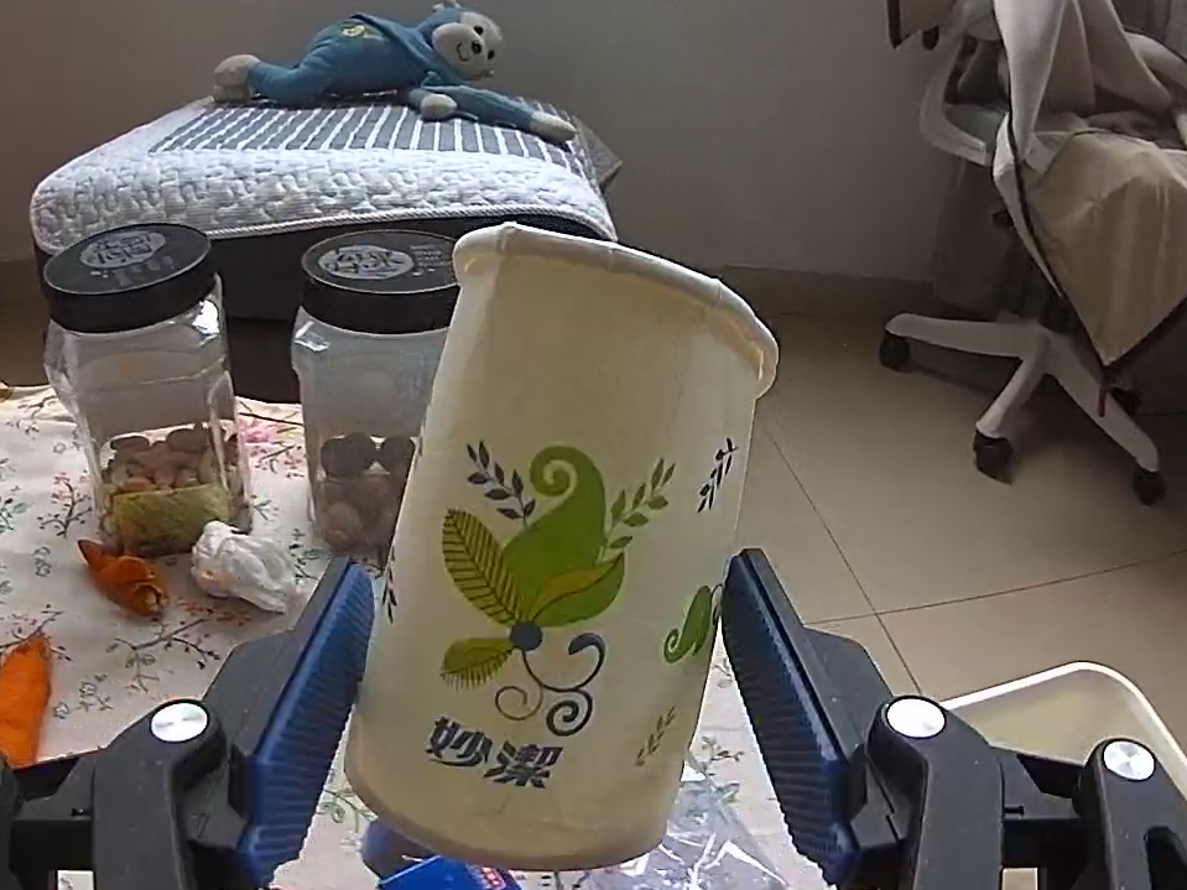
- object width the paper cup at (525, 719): 4.4 centimeters.
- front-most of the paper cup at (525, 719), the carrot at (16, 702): The paper cup.
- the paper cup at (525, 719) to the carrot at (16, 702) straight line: 31.7 centimeters.
